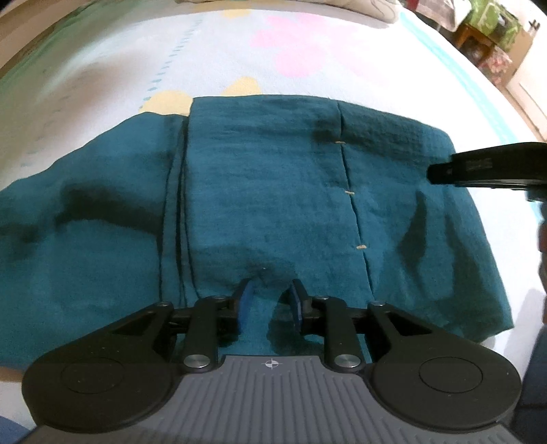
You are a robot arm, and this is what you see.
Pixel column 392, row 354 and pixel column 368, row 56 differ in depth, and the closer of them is pixel column 392, row 354.
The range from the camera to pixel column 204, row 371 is 5.9 centimetres.
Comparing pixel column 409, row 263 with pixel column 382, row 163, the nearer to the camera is pixel column 409, row 263.
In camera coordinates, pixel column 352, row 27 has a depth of 34.8 centimetres.
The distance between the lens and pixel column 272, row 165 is 17.9 centimetres.
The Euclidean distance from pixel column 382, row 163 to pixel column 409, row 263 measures 8.3 centimetres.
